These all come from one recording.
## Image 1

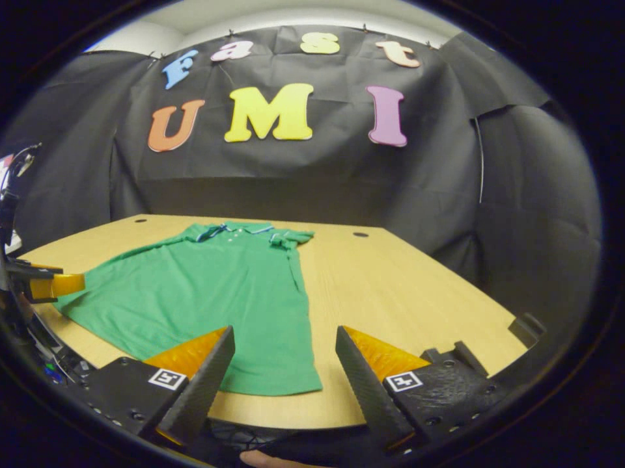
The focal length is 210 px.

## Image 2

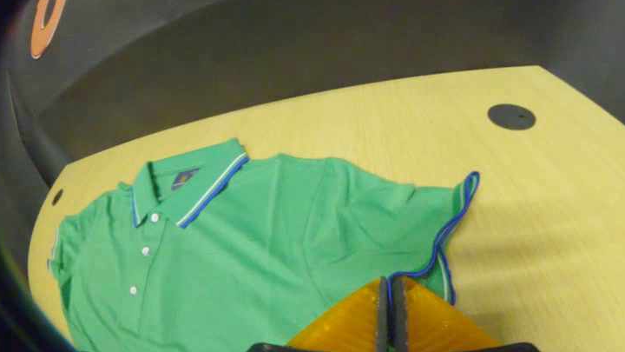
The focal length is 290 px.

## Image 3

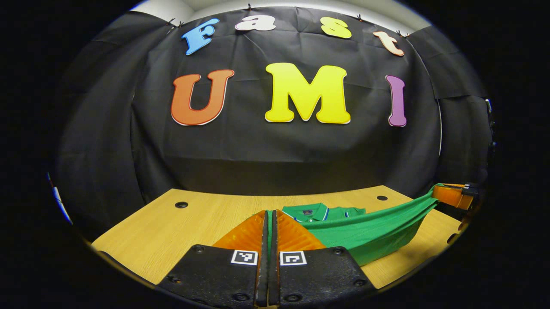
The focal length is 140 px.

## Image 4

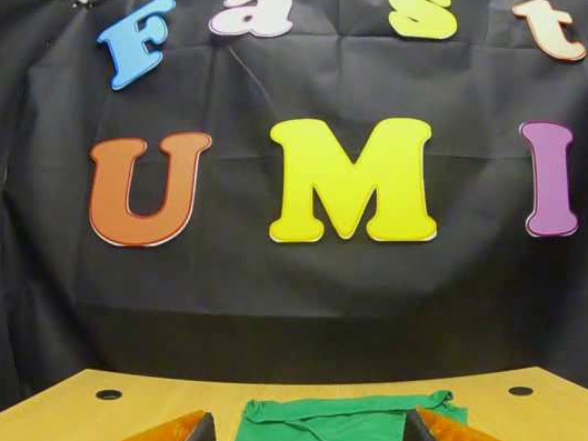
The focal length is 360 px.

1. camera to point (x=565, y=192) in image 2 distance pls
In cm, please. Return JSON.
{"estimate_cm": 14.5}
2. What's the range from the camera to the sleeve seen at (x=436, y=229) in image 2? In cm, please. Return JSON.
{"estimate_cm": 16.7}
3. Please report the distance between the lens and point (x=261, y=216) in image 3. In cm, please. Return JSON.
{"estimate_cm": 13.0}
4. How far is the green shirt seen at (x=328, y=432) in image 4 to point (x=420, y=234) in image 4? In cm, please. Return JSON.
{"estimate_cm": 46.1}
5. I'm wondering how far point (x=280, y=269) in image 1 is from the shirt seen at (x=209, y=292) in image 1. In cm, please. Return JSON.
{"estimate_cm": 14.1}
